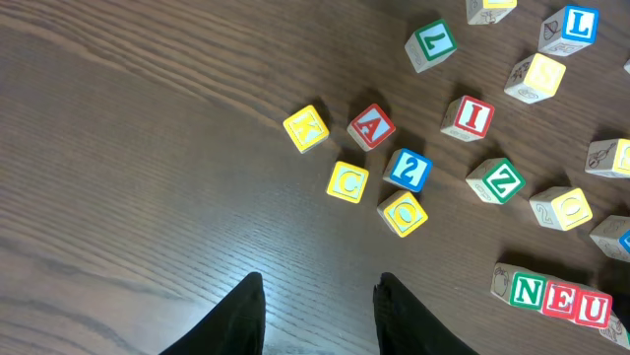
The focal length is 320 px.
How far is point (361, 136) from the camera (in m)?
0.27
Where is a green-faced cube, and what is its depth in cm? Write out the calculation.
Location: (429, 47)
Edge pixels: (421, 28), (438, 62)
Size in the image = sqrt((438 - 421)^2 + (62 - 28)^2) = 38 px
Actual size ≈ 3.3 cm
Distance = focal length * actual size / size in the image = 320 * 3.3 / 38 = 27.8 cm
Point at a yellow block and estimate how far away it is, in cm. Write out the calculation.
Location: (305, 126)
Edge pixels: (296, 112), (316, 144)
Size in the image = sqrt((316 - 296)^2 + (144 - 112)^2) = 38 px
Actual size ≈ 3.2 cm
Distance = focal length * actual size / size in the image = 320 * 3.2 / 38 = 26.9 cm
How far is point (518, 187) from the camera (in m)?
0.28
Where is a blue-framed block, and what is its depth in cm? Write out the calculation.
Location: (589, 39)
Edge pixels: (563, 21), (597, 27)
Size in the image = sqrt((597 - 563)^2 + (27 - 21)^2) = 35 px
Actual size ≈ 3.0 cm
Distance = focal length * actual size / size in the image = 320 * 3.0 / 35 = 27.4 cm
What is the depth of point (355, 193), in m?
0.27
